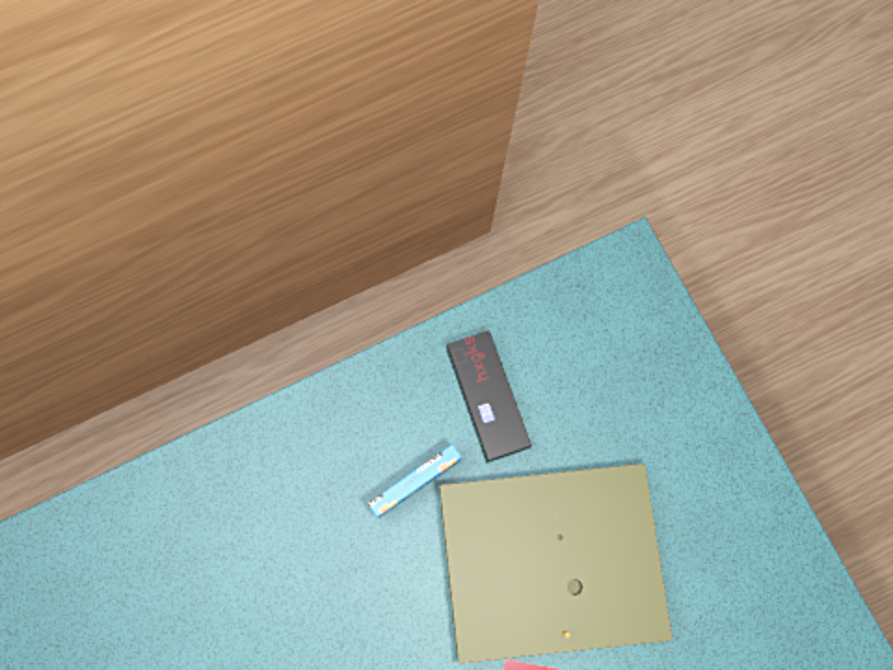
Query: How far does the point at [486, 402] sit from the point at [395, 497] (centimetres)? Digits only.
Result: 12
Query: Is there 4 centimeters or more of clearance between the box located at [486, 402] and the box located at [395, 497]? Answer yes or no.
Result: No.
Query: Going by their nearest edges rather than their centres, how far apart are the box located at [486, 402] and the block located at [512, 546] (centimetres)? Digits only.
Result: 2
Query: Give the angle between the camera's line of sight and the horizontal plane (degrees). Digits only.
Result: 77
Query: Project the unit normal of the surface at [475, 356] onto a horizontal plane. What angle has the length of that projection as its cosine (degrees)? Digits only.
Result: 90
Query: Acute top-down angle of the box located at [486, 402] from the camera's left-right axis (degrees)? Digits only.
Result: 71
